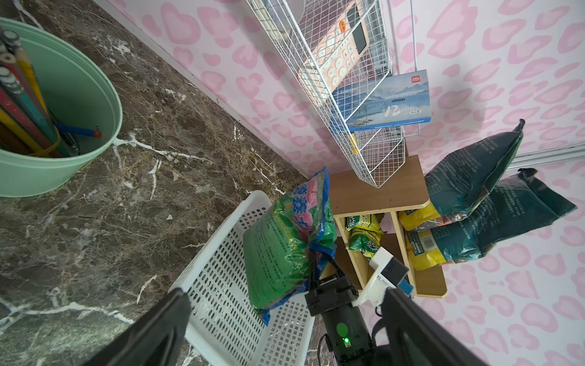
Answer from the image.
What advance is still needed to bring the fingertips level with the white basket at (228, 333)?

about 18 cm

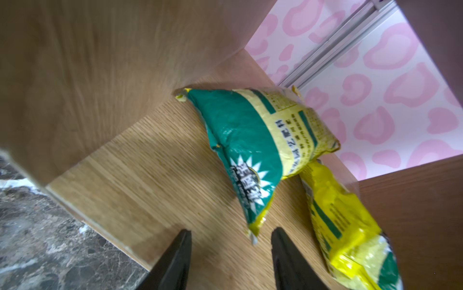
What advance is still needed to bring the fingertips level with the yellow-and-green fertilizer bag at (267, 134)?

about 4 cm

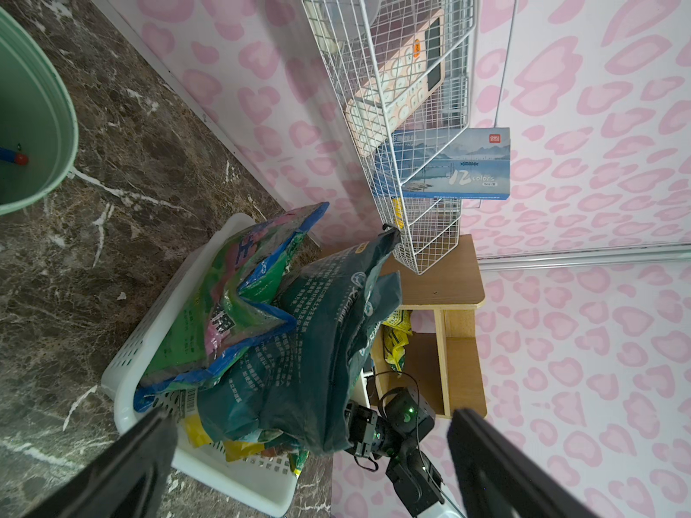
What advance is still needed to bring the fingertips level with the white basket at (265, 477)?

about 18 cm

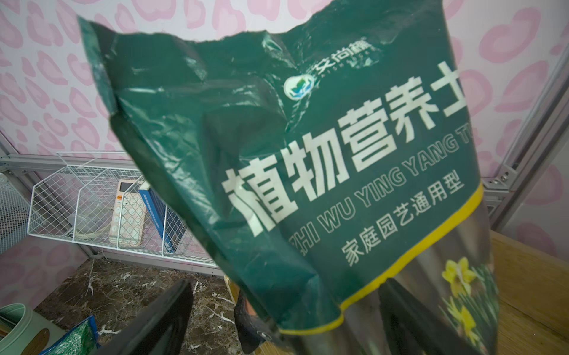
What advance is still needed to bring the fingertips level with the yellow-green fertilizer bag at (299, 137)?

about 4 cm

